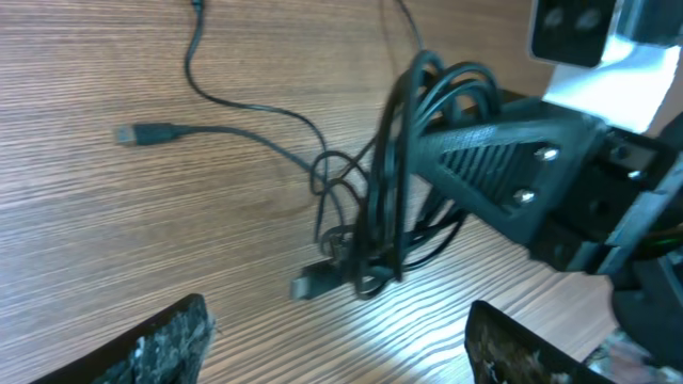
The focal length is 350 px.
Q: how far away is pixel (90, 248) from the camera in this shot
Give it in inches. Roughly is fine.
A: 9 inches
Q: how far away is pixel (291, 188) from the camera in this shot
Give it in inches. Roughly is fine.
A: 12 inches
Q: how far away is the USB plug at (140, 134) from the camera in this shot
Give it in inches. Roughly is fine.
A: 10 inches
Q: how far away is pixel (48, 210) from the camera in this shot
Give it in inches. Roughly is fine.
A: 9 inches
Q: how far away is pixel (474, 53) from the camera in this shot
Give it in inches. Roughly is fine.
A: 17 inches
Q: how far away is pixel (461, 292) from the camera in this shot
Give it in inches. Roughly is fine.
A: 16 inches
